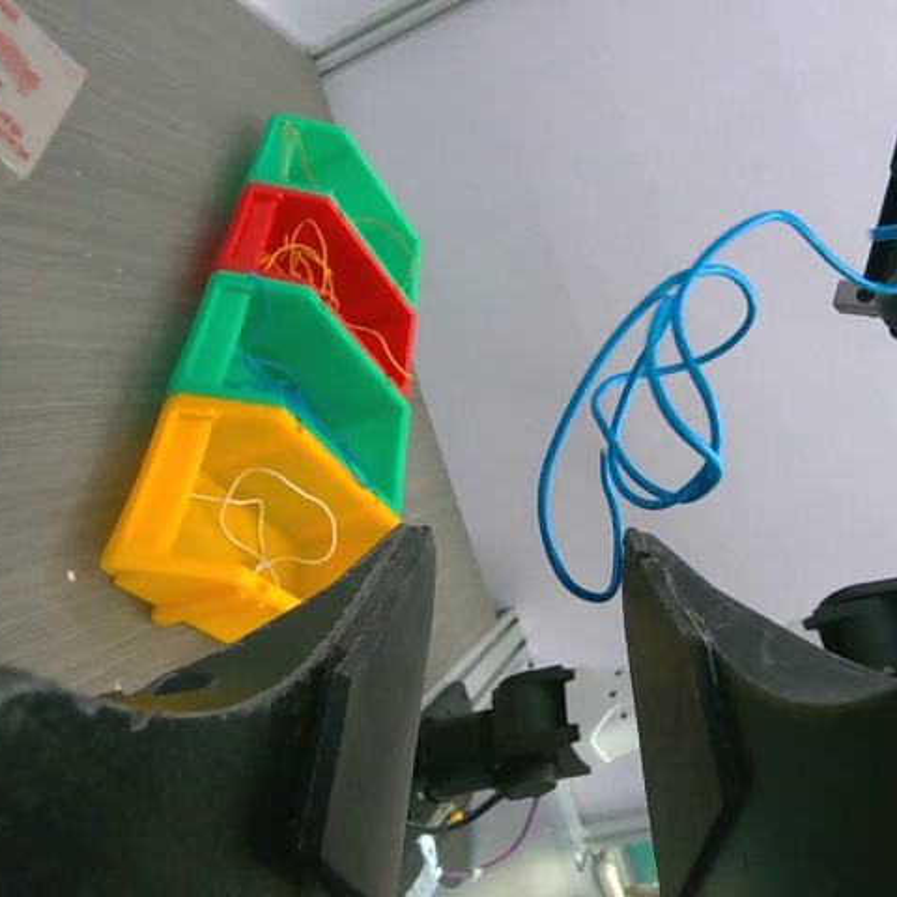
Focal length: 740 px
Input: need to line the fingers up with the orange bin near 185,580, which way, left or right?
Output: Left
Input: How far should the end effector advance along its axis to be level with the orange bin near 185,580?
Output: 0.108 m
